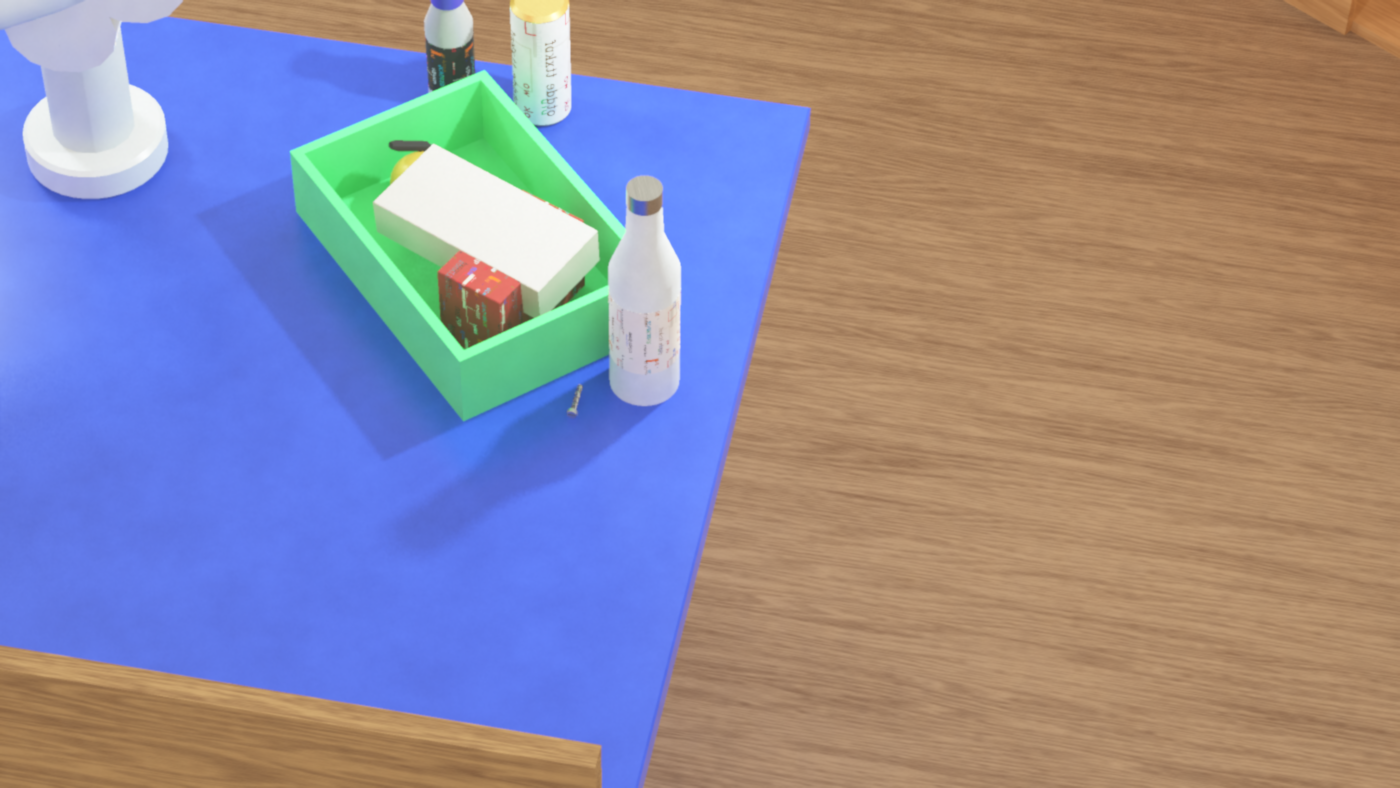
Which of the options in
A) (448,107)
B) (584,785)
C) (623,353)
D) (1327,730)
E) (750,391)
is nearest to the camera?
(584,785)

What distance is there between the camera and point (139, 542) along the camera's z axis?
2764 mm

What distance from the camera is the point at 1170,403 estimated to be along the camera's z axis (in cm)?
376.9

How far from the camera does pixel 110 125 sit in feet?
9.86

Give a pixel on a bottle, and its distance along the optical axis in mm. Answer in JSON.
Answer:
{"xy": [644, 302], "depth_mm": 2777}

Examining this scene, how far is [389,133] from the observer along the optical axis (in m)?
3.01

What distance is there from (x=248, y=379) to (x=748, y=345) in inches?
17.08

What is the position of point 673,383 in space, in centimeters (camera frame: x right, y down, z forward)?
(-2.3, -0.9, 287.1)

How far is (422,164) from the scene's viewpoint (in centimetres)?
293.9

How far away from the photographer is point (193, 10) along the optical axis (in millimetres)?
4194

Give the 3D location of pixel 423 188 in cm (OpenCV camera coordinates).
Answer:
(-24.1, -17.9, 292.1)

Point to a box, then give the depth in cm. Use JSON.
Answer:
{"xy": [486, 227], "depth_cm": 289.1}

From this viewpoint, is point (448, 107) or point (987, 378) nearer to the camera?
point (448, 107)

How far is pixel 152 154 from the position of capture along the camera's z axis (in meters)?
3.03

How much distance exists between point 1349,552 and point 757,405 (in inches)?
26.42

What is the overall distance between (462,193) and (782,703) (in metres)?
0.81

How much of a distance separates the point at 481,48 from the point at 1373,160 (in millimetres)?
1098

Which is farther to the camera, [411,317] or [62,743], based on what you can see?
[411,317]

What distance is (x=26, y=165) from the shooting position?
10.043 feet
